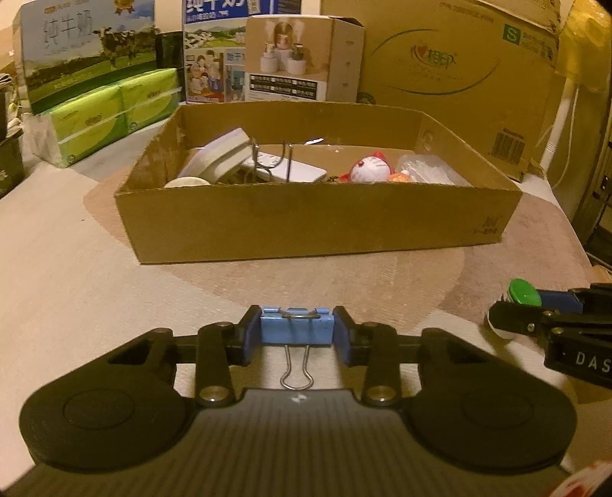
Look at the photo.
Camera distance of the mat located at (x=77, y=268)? 7.3 inches.
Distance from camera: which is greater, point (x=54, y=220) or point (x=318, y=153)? Point (x=318, y=153).
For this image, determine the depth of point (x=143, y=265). 7.8 inches.
